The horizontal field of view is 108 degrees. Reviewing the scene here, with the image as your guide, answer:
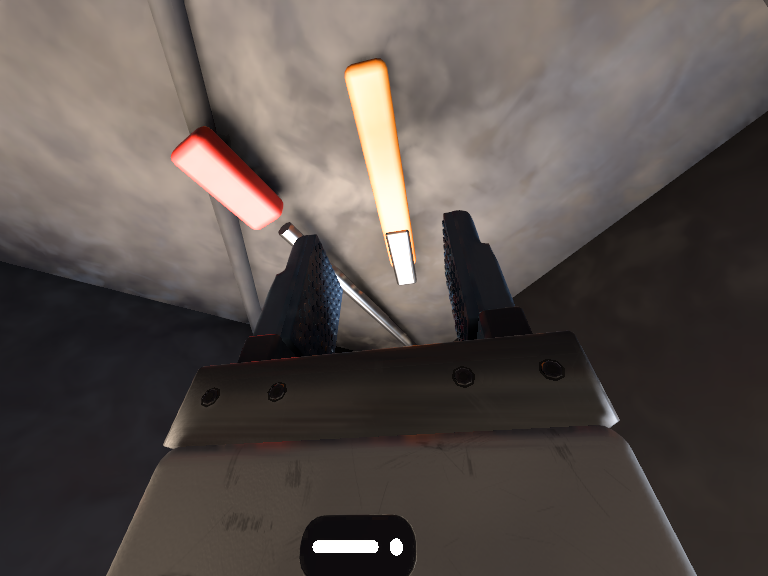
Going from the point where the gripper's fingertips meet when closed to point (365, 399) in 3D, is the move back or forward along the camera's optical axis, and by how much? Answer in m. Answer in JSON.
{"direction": "back", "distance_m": 0.069}

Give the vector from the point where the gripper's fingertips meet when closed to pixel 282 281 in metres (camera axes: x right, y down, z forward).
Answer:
(-0.038, 0.012, -0.028)

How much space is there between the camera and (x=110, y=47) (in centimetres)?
13.9

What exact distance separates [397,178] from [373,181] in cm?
1.5

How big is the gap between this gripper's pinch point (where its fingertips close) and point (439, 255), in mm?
119

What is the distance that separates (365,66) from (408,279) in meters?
0.150

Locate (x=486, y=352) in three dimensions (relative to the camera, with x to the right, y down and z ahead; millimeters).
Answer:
(23, 14, 63)

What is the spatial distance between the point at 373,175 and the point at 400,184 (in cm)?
1.8

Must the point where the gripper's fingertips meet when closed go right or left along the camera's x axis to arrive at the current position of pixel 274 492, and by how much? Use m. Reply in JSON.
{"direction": "left", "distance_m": 0.021}

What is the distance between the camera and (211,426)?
0.065 meters

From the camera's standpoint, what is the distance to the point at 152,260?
24.6cm

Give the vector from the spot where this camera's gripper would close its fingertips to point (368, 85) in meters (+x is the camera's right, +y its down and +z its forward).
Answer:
(-0.009, -0.087, 0.011)

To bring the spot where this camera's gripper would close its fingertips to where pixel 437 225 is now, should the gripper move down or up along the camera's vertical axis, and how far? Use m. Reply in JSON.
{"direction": "up", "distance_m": 0.033}

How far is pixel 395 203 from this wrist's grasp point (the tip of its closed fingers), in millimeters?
75

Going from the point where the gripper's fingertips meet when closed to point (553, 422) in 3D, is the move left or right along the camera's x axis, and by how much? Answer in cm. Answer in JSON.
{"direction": "right", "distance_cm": 3.0}

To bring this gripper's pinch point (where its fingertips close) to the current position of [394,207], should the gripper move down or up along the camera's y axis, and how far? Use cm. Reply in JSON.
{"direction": "up", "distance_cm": 4.1}

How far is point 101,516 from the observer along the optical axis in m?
0.191

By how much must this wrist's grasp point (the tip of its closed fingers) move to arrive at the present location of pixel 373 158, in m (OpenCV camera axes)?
(-0.007, -0.063, 0.038)

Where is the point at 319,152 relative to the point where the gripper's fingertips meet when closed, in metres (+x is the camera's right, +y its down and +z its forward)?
(-0.041, -0.070, 0.045)

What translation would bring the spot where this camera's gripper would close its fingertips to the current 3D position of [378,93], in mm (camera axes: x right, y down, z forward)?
(-4, -85, 13)
